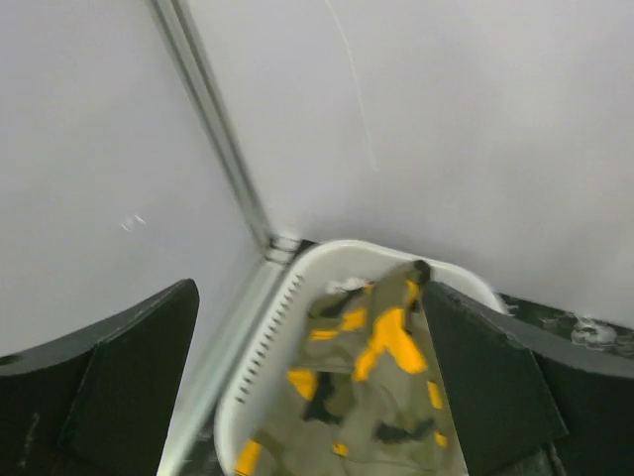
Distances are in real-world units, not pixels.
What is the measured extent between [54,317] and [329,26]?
0.426 metres

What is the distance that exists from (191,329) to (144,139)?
390 millimetres

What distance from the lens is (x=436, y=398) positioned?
1.320 feet

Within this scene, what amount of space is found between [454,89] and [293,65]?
18.3cm

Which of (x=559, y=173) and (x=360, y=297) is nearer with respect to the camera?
(x=559, y=173)

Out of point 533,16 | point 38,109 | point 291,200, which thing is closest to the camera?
point 533,16

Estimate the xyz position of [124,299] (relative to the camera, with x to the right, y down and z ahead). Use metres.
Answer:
(-0.254, 0.076, 0.501)

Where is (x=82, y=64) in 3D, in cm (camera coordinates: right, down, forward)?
(-23.0, -17.3, 37.3)

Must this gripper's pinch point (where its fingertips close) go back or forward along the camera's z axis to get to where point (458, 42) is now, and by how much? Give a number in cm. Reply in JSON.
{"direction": "forward", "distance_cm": 20.4}

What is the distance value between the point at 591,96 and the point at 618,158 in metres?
0.078

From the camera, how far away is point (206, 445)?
56.7cm

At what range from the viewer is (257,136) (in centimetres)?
57.5

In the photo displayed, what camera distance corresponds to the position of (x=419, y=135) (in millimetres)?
455

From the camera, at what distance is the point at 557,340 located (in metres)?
0.092

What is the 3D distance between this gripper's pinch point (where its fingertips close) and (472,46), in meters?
0.318

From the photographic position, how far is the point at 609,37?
306 millimetres

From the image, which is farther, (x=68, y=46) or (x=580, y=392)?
(x=68, y=46)

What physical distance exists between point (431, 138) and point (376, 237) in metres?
0.245

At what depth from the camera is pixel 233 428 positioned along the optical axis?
44.0 cm

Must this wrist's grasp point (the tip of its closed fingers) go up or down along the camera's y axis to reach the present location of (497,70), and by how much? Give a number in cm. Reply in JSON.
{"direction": "up", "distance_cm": 18.0}

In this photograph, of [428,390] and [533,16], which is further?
[428,390]

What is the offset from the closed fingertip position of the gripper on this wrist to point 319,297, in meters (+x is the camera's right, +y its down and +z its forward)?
(0.004, 0.068, 0.448)

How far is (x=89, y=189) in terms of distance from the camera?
1.362 ft

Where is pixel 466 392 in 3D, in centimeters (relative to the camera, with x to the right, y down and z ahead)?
(4.4, 4.5, 11.4)

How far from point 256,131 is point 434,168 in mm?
260

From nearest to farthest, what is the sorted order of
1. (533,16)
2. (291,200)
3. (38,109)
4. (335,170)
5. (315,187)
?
(533,16) < (38,109) < (335,170) < (315,187) < (291,200)

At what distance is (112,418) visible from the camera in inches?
3.48
